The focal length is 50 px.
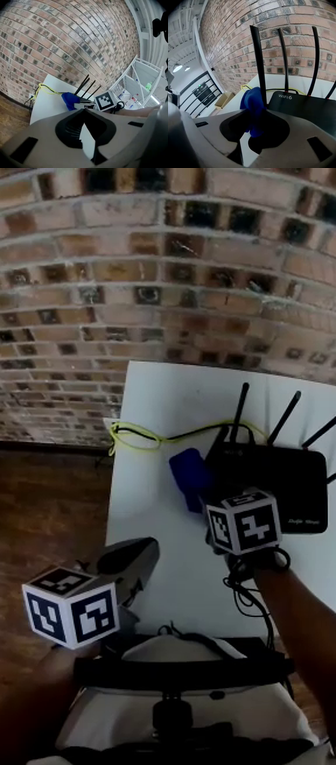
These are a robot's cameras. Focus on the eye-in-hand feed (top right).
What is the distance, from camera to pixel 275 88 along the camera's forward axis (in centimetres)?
23.3

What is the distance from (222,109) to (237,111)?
186 millimetres

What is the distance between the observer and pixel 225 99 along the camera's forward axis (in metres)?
1.270

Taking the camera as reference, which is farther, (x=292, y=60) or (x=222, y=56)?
(x=222, y=56)

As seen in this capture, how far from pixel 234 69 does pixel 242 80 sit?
0.187m

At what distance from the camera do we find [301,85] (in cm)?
18.6

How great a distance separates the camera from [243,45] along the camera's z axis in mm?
349

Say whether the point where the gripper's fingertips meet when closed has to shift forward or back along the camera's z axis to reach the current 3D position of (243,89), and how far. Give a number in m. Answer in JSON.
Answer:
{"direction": "forward", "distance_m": 0.200}

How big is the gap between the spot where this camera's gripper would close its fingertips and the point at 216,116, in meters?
0.075

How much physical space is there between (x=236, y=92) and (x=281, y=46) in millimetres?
1161

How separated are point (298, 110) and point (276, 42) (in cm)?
33.9

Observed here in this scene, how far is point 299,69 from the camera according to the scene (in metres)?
0.220

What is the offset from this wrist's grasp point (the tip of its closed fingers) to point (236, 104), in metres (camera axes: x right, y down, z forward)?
(-0.077, 0.045, 0.114)

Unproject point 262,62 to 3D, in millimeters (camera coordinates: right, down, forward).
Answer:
(18, -38, 82)

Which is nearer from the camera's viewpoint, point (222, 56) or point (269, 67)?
point (269, 67)

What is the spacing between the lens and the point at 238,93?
11.29 inches

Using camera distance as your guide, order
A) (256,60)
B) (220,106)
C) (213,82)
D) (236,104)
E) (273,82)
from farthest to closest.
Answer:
(213,82), (220,106), (273,82), (236,104), (256,60)

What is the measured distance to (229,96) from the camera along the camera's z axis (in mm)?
1092

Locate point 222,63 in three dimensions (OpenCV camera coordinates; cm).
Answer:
(-49.5, -34.1, 72.6)

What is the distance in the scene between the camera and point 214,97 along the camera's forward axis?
136.3 cm

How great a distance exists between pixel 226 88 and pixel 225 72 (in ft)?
2.495

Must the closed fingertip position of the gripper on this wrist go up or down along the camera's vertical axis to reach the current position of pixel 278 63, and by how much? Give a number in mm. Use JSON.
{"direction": "up", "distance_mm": 190}

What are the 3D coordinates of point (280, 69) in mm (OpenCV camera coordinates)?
(199, -100, 304)

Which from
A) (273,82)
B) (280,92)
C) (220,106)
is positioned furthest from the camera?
(220,106)

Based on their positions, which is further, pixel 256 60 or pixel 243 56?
pixel 243 56

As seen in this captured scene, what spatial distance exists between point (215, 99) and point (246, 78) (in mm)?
1455

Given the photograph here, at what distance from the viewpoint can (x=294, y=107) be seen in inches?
3.74
